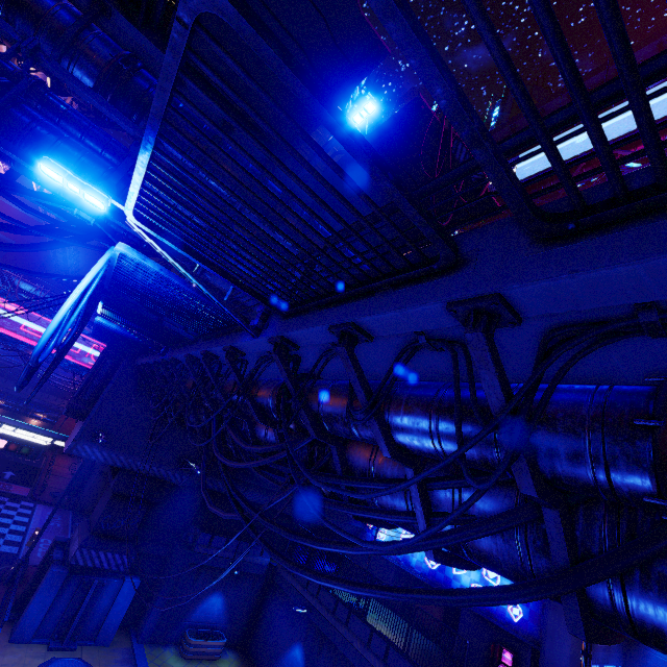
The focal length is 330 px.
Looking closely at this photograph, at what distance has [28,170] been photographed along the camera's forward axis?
7355mm

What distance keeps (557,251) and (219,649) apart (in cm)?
2442

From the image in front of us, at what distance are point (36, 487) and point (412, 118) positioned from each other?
1699 inches

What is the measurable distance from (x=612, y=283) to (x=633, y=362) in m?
1.10

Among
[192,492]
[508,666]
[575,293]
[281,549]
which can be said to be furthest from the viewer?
[281,549]

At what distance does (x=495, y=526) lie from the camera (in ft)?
10.3

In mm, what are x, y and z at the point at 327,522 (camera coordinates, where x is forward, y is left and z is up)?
(3229, 55, -1831)

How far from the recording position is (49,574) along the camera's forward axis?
1480 cm

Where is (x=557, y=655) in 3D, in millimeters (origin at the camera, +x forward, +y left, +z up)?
(14219, -9531, -13708)

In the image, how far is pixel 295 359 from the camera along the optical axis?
5.30 metres

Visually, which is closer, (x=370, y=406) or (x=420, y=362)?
(x=370, y=406)

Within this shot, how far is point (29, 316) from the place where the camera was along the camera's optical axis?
29875 mm

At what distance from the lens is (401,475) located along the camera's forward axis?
452 centimetres

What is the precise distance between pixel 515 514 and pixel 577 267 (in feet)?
7.80

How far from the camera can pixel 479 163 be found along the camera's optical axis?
1786mm

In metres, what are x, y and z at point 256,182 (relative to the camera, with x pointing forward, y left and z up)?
(2.57, 0.59, 1.16)

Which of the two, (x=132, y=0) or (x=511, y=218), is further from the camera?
(x=132, y=0)

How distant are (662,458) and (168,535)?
931 inches

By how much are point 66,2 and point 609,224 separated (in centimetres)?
1197

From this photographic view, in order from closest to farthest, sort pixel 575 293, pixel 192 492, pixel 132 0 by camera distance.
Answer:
pixel 575 293, pixel 132 0, pixel 192 492

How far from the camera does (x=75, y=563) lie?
15766 mm

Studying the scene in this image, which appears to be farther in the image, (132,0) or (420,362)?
(132,0)

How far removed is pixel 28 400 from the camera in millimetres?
6730
